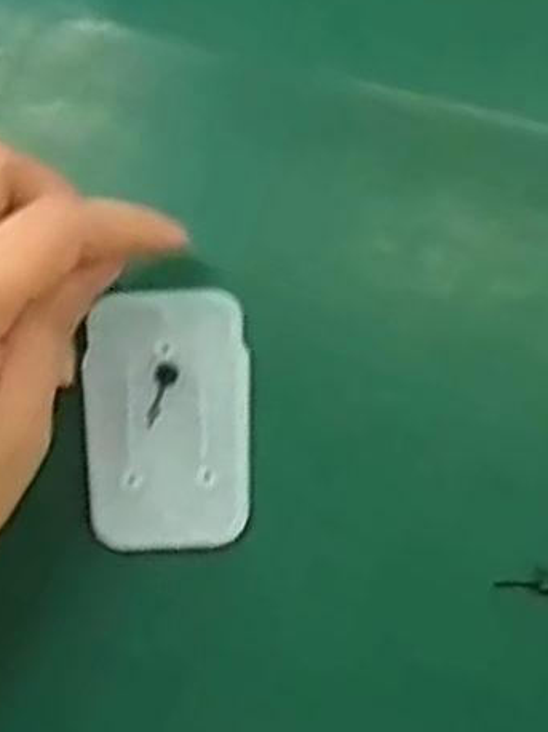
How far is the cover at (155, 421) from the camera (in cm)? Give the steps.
Edge pixels: (162, 290), (172, 552)
True span: about 7.3 cm
Apparent span = sqrt((172 - 162)^2 + (552 - 290)^2) = 262 px
Focal length: about 1140 px
Distance from the camera = focal length * true span / apparent span = 1140 * 7.3 / 262 = 31.8 cm
